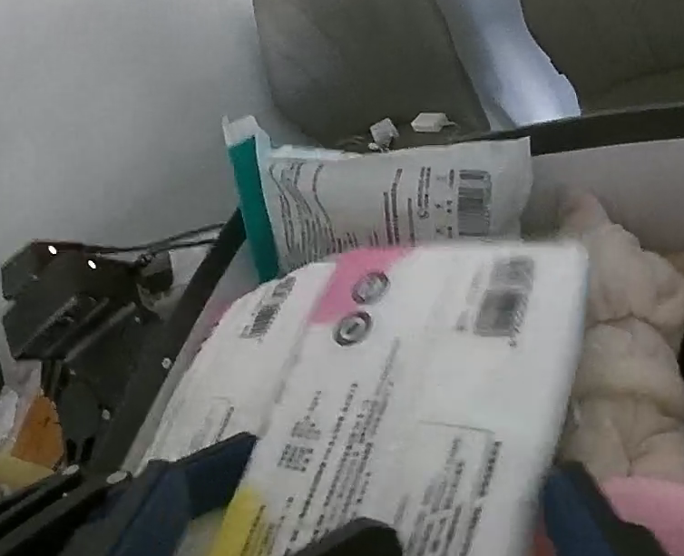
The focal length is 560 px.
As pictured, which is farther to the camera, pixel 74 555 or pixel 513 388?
pixel 513 388

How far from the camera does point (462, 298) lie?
0.516 feet

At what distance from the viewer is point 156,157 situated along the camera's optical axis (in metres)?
0.983

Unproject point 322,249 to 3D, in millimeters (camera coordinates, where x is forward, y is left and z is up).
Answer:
(239, 8, 12)

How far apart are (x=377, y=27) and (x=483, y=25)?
20.9 centimetres

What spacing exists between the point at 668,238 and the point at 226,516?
17.6 cm

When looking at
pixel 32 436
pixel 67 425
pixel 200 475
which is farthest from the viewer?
pixel 32 436

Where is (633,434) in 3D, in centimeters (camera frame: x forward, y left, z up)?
(13.3, -8.0, -4.2)

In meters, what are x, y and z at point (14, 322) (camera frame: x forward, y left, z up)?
(0.315, 0.213, -0.025)

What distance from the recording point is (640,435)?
0.133 m

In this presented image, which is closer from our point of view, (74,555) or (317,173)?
(74,555)

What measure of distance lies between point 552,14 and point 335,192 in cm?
70.5

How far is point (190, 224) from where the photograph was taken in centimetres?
103.3

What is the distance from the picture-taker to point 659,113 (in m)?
0.159

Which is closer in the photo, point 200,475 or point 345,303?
point 200,475

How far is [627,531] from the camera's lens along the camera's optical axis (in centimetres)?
7.9

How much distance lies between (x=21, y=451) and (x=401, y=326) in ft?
1.910

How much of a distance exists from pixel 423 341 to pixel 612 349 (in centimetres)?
5.6

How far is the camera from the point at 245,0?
1.136 metres

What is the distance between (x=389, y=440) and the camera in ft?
0.450

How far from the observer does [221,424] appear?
0.580 ft

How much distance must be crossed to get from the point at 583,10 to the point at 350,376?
775 mm

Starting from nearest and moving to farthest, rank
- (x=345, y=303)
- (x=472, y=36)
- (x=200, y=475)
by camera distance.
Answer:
1. (x=200, y=475)
2. (x=345, y=303)
3. (x=472, y=36)
